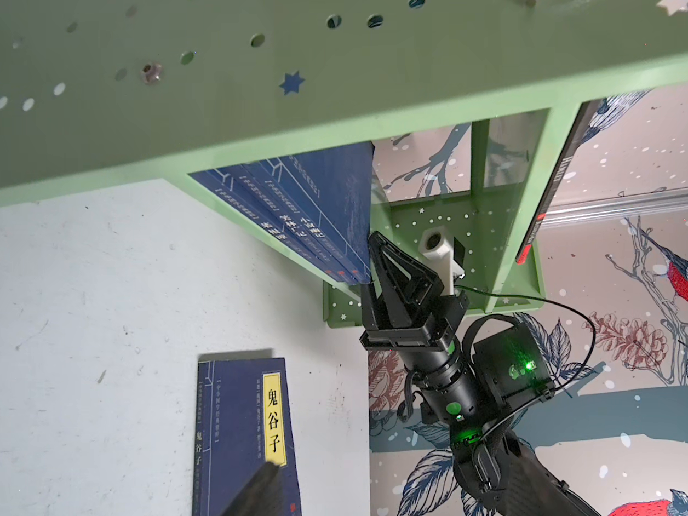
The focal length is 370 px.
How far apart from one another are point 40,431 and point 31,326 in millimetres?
52

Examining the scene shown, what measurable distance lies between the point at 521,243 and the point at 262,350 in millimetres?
309

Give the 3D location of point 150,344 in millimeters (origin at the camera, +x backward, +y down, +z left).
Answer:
(-294, 60, 139)

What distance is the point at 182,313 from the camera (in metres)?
0.331

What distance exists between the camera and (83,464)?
0.237 meters

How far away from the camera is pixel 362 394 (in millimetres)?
805

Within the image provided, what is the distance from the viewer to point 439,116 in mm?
117

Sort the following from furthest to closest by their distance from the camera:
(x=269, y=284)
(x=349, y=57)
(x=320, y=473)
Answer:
(x=320, y=473), (x=269, y=284), (x=349, y=57)

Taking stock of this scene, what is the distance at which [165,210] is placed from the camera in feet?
1.064

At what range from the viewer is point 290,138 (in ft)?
0.426

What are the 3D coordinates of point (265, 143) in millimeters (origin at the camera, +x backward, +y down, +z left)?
(-133, -37, 26)

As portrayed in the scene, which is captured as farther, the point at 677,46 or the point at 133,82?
the point at 133,82

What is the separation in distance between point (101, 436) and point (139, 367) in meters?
0.045

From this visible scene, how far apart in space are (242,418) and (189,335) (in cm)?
9.7

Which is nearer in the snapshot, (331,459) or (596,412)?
(331,459)

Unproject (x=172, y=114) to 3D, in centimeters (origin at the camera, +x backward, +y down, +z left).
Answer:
(-14.7, -4.9, 6.2)

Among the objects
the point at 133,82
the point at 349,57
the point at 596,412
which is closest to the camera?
the point at 349,57

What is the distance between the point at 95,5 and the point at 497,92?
17.9 cm

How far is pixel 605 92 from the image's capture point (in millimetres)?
103

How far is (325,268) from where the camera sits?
27.7 centimetres

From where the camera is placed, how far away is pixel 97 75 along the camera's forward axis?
6.55 inches

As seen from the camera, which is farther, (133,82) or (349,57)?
(133,82)

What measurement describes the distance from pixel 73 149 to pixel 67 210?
0.111 meters
